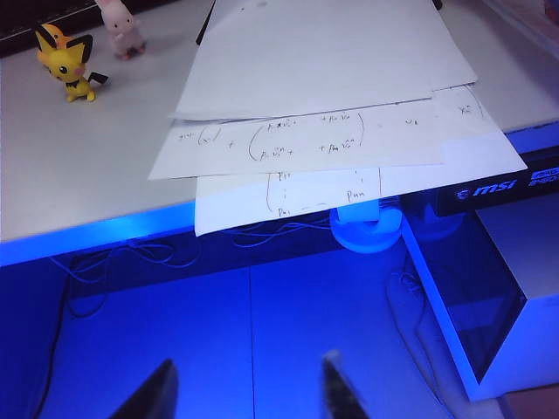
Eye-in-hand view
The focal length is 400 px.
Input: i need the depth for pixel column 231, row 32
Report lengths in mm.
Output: 419 mm.
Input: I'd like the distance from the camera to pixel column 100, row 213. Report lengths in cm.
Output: 27.9 cm.
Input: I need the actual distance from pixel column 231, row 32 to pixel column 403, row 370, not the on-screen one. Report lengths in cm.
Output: 43.3 cm.
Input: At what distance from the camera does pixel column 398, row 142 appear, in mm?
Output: 269 mm.
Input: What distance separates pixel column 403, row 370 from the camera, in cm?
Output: 48.0 cm.
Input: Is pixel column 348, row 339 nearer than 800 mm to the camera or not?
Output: Yes.
